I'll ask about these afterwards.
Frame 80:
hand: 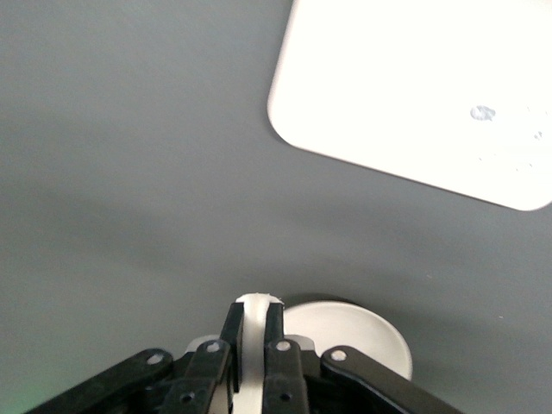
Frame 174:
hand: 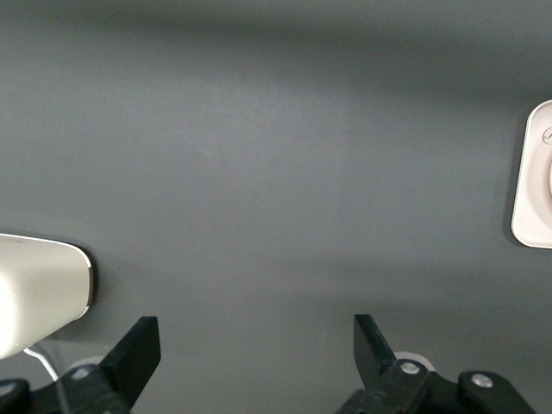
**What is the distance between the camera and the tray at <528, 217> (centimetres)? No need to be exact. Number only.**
51

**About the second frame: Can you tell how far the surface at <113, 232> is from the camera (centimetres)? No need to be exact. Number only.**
57

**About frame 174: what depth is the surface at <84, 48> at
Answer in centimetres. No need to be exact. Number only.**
54

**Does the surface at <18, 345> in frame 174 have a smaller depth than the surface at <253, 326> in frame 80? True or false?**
False

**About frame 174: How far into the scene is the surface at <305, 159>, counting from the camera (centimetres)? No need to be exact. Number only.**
53

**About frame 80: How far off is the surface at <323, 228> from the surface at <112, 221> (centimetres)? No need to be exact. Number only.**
23

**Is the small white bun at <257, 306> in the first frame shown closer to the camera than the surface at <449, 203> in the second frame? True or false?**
True

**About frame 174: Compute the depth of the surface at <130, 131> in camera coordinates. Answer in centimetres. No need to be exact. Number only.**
55

